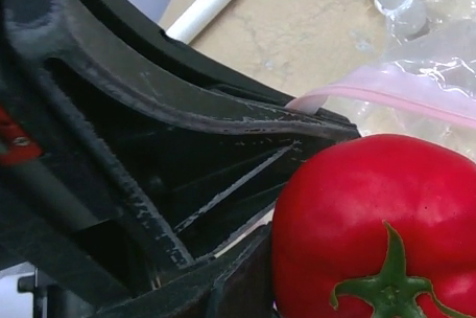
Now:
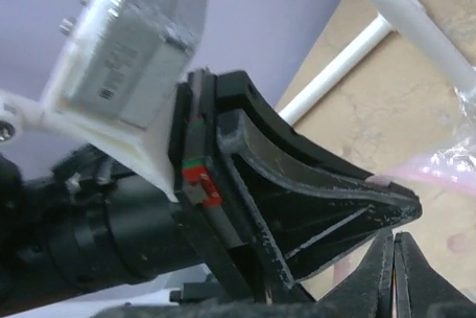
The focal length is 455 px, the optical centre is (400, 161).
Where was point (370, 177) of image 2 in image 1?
[291, 101]
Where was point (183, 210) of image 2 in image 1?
moved
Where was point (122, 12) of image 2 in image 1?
moved
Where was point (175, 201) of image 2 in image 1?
moved
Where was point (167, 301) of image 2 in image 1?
[13, 292]
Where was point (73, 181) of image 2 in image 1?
moved
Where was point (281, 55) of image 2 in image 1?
out of view
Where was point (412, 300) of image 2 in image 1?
on the gripper
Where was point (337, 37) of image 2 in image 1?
out of view
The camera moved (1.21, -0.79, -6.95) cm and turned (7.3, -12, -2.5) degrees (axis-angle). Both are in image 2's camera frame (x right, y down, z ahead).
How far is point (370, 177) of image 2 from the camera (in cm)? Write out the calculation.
Same point in image 1: (291, 101)
Lens distortion: small
Corrected for the turn = (291, 101) rotated by (-7.3, 12, 2.5) degrees = (390, 158)
Shift in x = 390 - 370 = 20 px
Pixels from centre = 390 - 400 = -10 px
Depth = (focal length * move right - pixels from centre * move ahead) / shift = (455 * 1.21 - (-10) * (-6.95)) / 20 = (550.55 - 69.5) / 20 = 481.05 / 20 = 24.1 cm
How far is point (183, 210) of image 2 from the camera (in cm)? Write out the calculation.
Same point in image 1: it moved, so can't triangulate
Estimated depth ~ 16.7 cm
